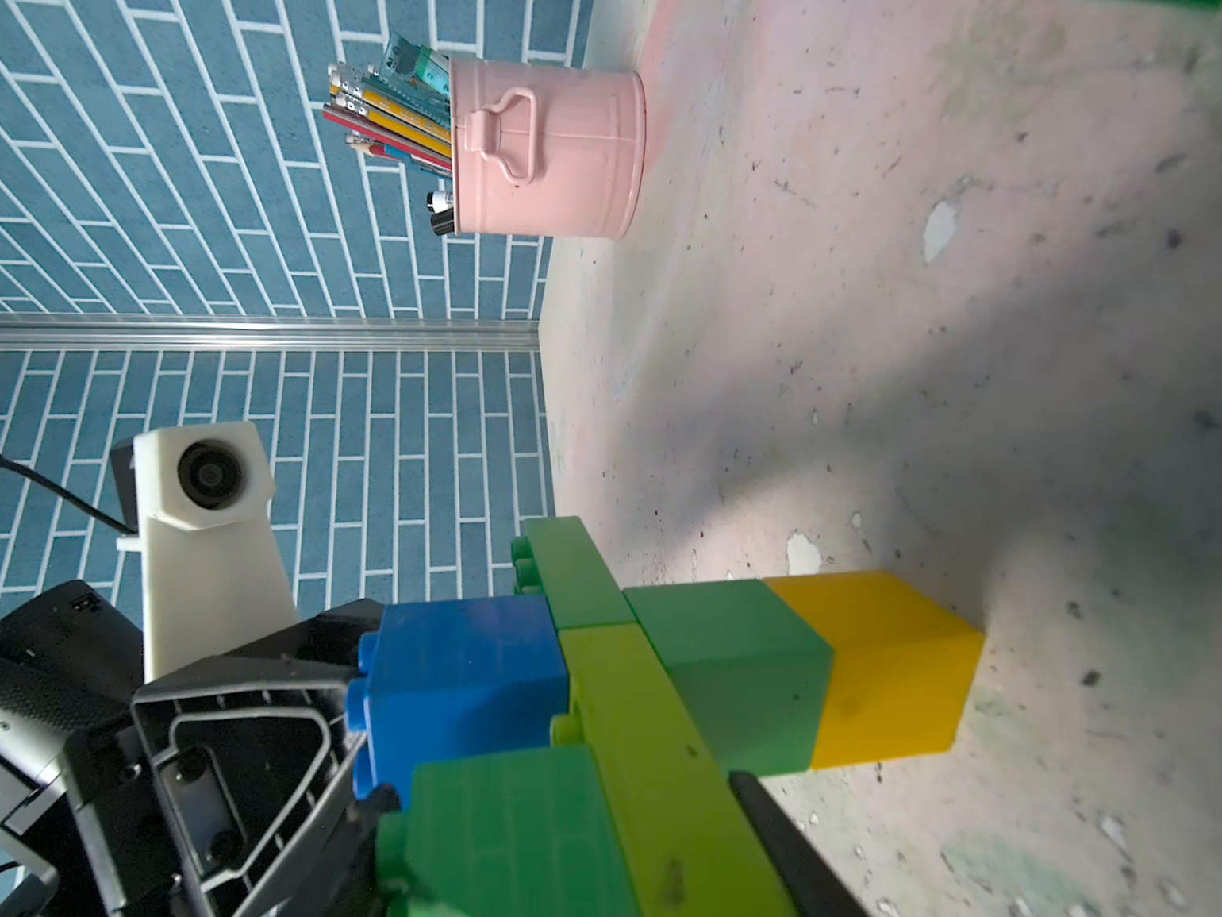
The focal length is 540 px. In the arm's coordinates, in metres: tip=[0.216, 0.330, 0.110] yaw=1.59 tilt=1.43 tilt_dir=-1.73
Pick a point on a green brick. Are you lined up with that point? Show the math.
Green brick: at (507, 841)
Spot straight below the gripper: (1056, 744)
Offset right in the picture ~ 0.020 m (measured parallel to the ground, though from here the point appears left of the landing spot)
Offset up in the picture ~ 0.014 m (measured parallel to the ground, though from here the point appears below the landing spot)
Picture right, in the arm's axes = (cos(yaw), sin(yaw)) = (cos(1.59), sin(1.59)) = (-0.019, 1.000)
Picture up, in the arm's axes = (-sin(yaw), cos(yaw)) = (-1.000, -0.019)
Move = offset right * picture right + offset up * picture up = 0.020 * (-0.019, 1.000) + 0.014 * (-1.000, -0.019) = (-0.014, 0.020) m
New position = tip + move = (0.216, 0.330) + (-0.014, 0.020) = (0.202, 0.350) m
Distance to move = sqrt((-0.014)**2 + 0.020**2) = 0.024 m
Lined up (within 0.02 m)? 0.024 >= 0.02, so no
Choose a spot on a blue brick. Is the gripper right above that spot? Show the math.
Blue brick: at (465, 684)
Spot straight below the gripper: (1056, 744)
Offset right in the picture ~ -0.012 m
Offset up in the picture ~ 0.014 m
Picture right, in the arm's axes = (cos(yaw), sin(yaw)) = (cos(1.59), sin(1.59)) = (-0.019, 1.000)
Picture up, in the arm's axes = (-sin(yaw), cos(yaw)) = (-1.000, -0.019)
Move = offset right * picture right + offset up * picture up = -0.012 * (-0.019, 1.000) + 0.014 * (-1.000, -0.019) = (-0.014, -0.012) m
New position = tip + move = (0.216, 0.330) + (-0.014, -0.012) = (0.202, 0.318) m
Distance to move = sqrt((-0.014)**2 + (-0.012)**2) = 0.018 m
Lined up (within 0.02 m)? 0.018 < 0.02, so yes
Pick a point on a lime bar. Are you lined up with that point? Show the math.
Lime bar: at (646, 744)
Spot straight below the gripper: (1056, 744)
Offset right in the picture ~ 0.008 m (measured parallel to the ground, though from here the point appears left of the landing spot)
Offset up in the picture ~ 0.016 m
Picture right, in the arm's axes = (cos(yaw), sin(yaw)) = (cos(1.59), sin(1.59)) = (-0.019, 1.000)
Picture up, in the arm's axes = (-sin(yaw), cos(yaw)) = (-1.000, -0.019)
Move = offset right * picture right + offset up * picture up = 0.008 * (-0.019, 1.000) + 0.016 * (-1.000, -0.019) = (-0.016, 0.008) m
New position = tip + move = (0.216, 0.330) + (-0.016, 0.008) = (0.200, 0.338) m
Distance to move = sqrt((-0.016)**2 + 0.008**2) = 0.018 m
Lined up (within 0.02 m)? 0.018 < 0.02, so yes
